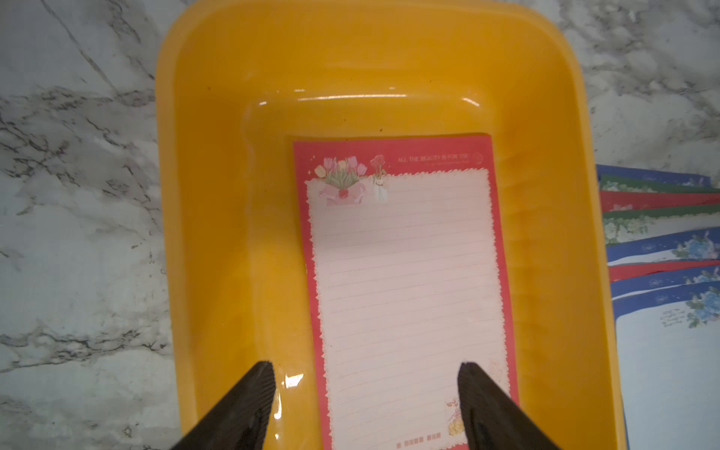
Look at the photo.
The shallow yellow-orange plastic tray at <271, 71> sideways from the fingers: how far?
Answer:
Close to 6.0 centimetres left.
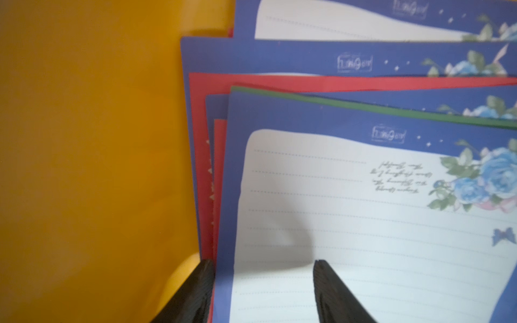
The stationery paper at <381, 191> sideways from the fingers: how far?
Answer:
Close to 6.2 centimetres right.
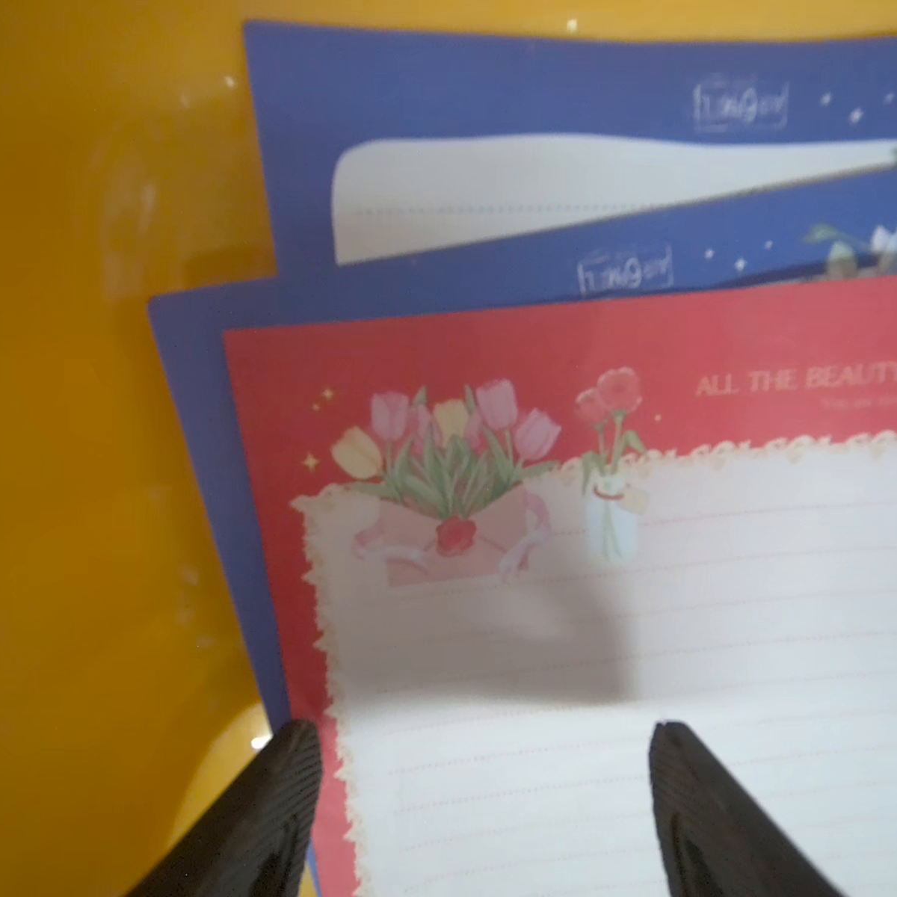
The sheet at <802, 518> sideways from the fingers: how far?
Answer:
Close to 6.3 centimetres right.
